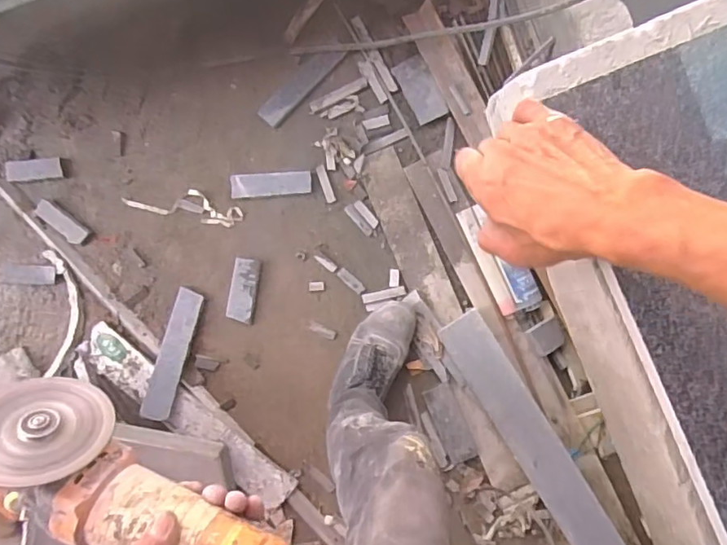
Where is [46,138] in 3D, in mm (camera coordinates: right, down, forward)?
(-687, -291, 1248)

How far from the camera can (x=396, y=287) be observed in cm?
122.2

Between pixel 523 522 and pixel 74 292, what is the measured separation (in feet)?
3.68

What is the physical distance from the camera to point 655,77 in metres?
0.41

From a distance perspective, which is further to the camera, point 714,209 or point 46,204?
point 46,204

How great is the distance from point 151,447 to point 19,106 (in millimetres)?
786

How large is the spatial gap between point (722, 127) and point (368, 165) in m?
0.85

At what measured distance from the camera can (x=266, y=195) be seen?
123.5 cm

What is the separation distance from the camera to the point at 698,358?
416 mm

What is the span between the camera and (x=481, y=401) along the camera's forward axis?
119.6 cm

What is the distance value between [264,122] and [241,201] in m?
0.18

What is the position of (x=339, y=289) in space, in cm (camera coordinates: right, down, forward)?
(-5.2, 3.8, 123.5)

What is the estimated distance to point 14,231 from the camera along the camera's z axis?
1253mm

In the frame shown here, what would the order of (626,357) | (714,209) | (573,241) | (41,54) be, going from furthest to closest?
(41,54) → (626,357) → (573,241) → (714,209)

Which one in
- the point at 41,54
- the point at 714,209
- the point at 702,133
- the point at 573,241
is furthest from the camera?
the point at 41,54

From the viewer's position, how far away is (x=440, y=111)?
119.7 cm

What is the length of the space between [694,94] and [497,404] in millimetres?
882

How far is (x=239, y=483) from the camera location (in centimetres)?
122.5

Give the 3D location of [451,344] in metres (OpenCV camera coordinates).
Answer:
(0.193, 0.156, 1.187)

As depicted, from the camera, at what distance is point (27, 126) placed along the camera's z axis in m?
1.24

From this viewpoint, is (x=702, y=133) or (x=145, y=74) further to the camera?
(x=145, y=74)

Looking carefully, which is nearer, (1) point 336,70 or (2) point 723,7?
(2) point 723,7

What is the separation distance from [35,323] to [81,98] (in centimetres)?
50.4
